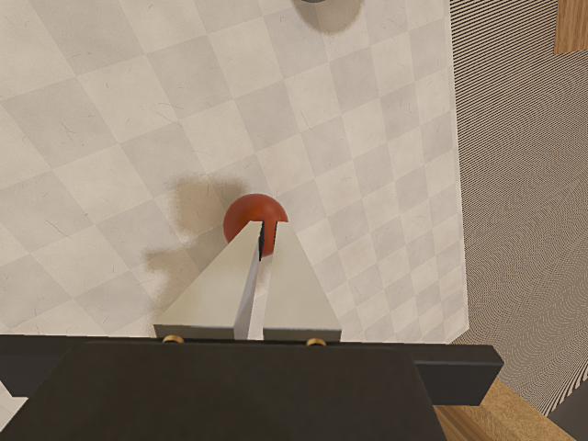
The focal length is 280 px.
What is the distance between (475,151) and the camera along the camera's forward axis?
144.7cm

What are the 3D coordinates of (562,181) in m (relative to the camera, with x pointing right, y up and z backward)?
(1.823, 0.265, -1.880)

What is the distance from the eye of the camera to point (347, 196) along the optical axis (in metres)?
0.305

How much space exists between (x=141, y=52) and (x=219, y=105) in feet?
0.201

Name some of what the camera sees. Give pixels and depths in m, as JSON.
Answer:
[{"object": "ball", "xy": [254, 212], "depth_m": 0.216}]

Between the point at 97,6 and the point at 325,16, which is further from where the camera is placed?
the point at 325,16

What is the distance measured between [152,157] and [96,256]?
93mm

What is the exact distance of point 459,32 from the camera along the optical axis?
3.870ft

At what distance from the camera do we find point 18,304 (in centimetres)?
21.5

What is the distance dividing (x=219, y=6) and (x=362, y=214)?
234mm

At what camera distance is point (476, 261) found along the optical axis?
176.9 cm

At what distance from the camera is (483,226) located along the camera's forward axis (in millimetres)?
1683

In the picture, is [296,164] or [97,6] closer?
[97,6]

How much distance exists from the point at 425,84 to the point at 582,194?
263.8 centimetres

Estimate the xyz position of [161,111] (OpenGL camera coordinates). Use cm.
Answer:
(-10.2, 8.3, -21.2)

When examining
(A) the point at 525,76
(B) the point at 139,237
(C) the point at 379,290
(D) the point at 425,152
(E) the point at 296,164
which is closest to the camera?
(B) the point at 139,237

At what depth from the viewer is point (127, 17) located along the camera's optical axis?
0.188m

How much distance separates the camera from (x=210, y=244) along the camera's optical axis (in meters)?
0.261
